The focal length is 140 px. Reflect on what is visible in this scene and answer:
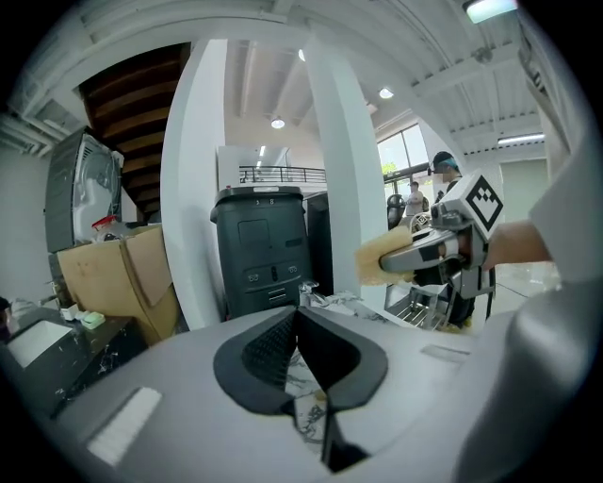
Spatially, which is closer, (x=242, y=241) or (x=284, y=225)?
(x=242, y=241)

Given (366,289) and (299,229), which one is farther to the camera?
(299,229)

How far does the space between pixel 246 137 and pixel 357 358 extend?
6093mm

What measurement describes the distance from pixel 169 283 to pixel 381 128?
726.7cm

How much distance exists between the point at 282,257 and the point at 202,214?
0.63 metres

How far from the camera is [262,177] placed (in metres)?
5.77

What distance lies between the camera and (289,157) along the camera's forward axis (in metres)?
5.29

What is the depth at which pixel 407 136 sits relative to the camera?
4.00m

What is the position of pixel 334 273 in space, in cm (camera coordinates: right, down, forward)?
(21.7, 20.3, 82.9)

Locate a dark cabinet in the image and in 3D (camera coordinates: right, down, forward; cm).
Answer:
(266, 246), at (-17.8, 3.9, 76.1)

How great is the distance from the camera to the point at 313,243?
4.028ft

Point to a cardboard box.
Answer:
[122,283]

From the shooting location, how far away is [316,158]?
18.084ft

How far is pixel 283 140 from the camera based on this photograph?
488.8 cm

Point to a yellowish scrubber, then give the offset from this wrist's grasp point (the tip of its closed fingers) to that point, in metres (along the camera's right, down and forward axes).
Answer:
(378, 254), offset (0.102, -0.033, 0.071)

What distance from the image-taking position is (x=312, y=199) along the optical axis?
45.85 inches

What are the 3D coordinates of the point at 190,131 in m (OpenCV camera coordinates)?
(-0.622, -0.622, 0.580)

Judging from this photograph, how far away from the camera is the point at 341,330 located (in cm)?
7.4

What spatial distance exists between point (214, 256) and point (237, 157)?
1293 millimetres
